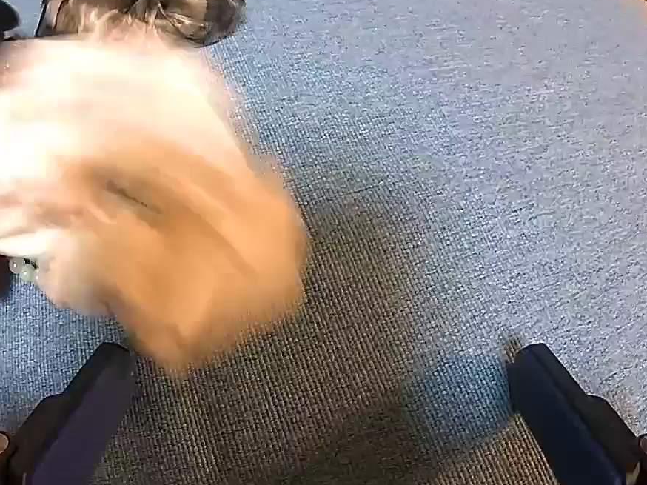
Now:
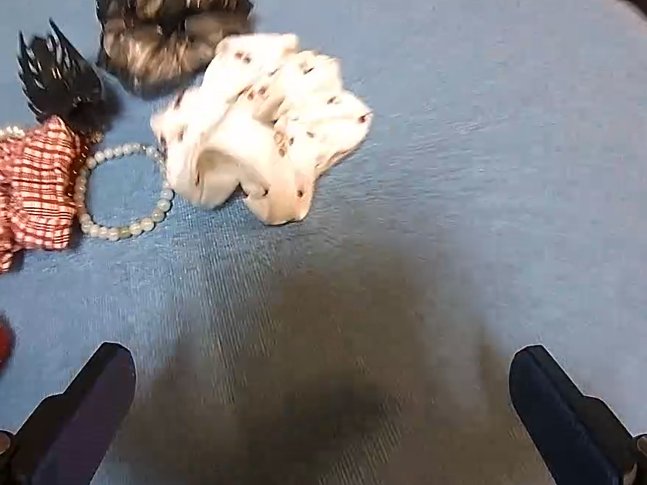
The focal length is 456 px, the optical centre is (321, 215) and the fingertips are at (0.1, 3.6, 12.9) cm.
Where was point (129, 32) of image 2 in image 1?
out of view
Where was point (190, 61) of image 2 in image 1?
[162, 34]
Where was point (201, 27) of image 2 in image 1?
out of view
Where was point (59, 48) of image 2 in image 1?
out of view
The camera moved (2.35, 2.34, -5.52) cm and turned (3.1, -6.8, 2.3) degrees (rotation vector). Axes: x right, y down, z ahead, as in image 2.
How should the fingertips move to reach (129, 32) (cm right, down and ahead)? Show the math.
Match in image 1: out of view, so can't triangulate
Estimated depth: about 22.2 cm
Right of the camera: about -10.6 cm
Down from the camera: about -10.1 cm
From the fingertips = (right, down, depth) - fingertips = (-10.6, -10.1, 22.2) - (0.1, 3.6, 12.9) = (-10.7, -13.7, 9.3) cm
Between the fingers? no
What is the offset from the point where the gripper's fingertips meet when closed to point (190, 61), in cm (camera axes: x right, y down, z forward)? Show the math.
Match in image 1: (162, 34)
Lens distortion: too large to triangulate
Estimated depth: about 23.5 cm
Right of the camera: about -7.3 cm
Down from the camera: about -8.5 cm
From the fingertips = (right, down, depth) - fingertips = (-7.3, -8.5, 23.5) - (0.1, 3.6, 12.9) = (-7.4, -12.1, 10.6) cm
Between the fingers? no
